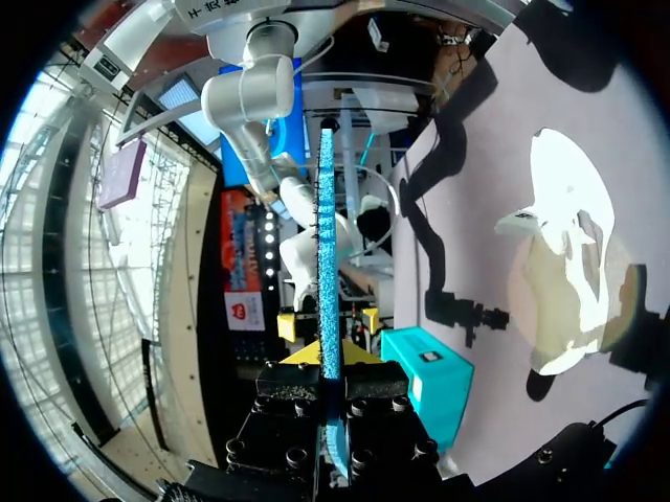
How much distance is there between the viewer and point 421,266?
716mm

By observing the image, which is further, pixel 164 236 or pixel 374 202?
pixel 164 236

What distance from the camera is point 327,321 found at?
8.5 centimetres

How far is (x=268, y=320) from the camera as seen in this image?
5936 millimetres

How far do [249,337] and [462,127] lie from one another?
21.840 ft

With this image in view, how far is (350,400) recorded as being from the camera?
7.0 cm

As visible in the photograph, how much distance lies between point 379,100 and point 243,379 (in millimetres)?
7232

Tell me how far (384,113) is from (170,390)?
7.148 metres

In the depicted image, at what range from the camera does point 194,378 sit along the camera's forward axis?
14.190 ft

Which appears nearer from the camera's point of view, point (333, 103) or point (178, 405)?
point (333, 103)

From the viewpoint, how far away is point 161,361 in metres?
3.930

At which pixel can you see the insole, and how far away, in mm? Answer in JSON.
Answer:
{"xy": [330, 241], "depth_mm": 89}

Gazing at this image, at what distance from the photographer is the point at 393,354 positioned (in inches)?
28.85

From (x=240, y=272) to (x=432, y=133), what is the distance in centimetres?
613.0

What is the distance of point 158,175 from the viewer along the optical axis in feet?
12.600

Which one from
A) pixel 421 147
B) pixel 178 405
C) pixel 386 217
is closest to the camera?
pixel 421 147

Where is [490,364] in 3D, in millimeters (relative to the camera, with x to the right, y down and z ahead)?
(326, 225, 332)

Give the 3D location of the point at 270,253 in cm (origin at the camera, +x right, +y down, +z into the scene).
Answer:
(-172.9, -7.1, 599.8)
